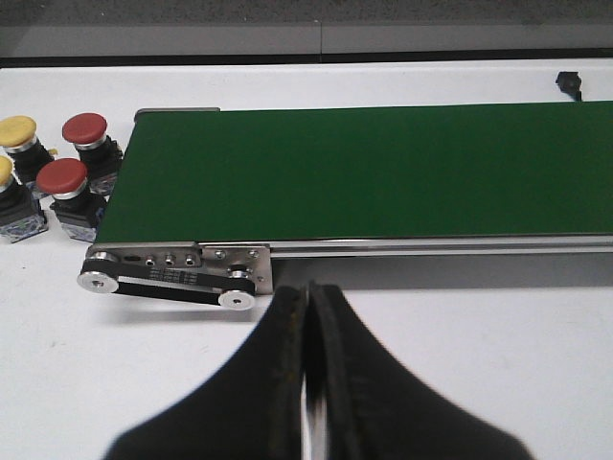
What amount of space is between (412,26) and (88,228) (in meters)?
0.427

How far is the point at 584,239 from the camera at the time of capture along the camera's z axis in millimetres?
342

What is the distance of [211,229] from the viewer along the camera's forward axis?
0.351 m

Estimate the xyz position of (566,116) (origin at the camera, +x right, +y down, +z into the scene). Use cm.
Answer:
(23.2, -8.3, 42.4)

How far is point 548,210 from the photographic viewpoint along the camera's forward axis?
35.5cm

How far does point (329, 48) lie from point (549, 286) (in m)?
0.380

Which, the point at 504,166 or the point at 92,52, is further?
the point at 92,52

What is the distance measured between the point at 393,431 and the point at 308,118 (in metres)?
0.387

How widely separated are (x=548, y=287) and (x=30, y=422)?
16.11 inches

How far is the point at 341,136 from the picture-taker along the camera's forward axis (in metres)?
0.415

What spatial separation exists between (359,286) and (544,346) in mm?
147

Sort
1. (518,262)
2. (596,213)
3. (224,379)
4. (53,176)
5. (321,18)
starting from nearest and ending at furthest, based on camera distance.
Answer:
(224,379), (596,213), (53,176), (518,262), (321,18)

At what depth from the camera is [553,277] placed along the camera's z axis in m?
0.402

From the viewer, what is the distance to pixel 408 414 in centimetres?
6.5

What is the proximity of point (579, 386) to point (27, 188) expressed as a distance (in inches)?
18.81

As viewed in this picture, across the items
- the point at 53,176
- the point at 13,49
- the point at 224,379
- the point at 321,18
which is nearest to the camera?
the point at 224,379

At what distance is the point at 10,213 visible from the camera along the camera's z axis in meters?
0.407

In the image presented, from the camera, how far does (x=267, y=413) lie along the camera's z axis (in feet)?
0.212

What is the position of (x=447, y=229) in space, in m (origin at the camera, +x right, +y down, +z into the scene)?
(0.103, 0.015, 0.347)

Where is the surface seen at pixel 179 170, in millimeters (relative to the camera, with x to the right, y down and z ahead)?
(-106, -32, 392)

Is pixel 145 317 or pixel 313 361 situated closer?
pixel 313 361

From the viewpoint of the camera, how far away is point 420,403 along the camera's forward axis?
0.225ft

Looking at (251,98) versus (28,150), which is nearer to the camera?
(28,150)
